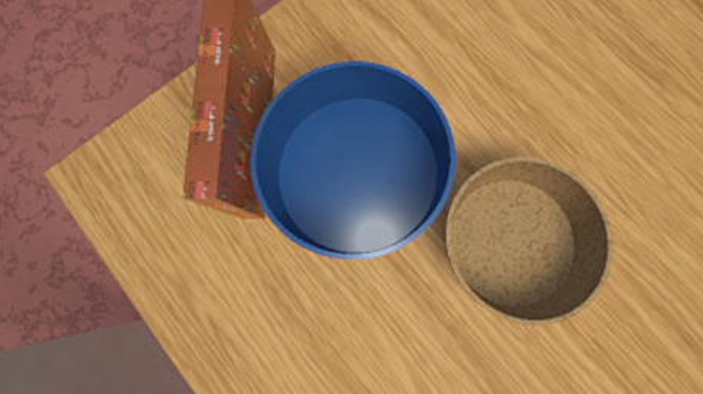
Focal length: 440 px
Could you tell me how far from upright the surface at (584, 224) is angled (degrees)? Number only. 9
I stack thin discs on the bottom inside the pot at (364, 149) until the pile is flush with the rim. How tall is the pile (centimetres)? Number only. 5.9
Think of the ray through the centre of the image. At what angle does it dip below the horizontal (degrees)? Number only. 80
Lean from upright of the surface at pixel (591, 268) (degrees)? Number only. 7
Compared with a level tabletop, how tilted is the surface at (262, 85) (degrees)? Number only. 90
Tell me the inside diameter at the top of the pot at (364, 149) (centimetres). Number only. 13.7
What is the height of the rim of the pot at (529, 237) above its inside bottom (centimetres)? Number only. 4.3
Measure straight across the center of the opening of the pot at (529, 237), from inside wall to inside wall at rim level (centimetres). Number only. 11.2
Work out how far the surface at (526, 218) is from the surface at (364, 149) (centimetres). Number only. 14.5
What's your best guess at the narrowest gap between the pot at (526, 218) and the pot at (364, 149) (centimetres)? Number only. 0.6
